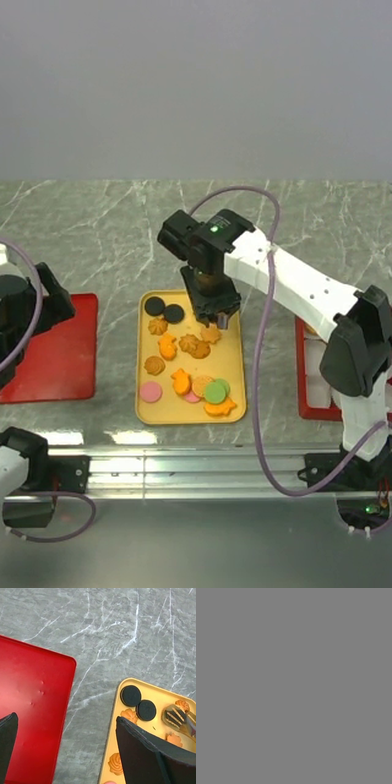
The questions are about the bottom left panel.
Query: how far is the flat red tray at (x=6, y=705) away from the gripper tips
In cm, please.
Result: 22.4 cm.
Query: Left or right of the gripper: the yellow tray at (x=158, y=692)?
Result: My answer: right.
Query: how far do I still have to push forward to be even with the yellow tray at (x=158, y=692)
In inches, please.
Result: Something like 8.2 in.
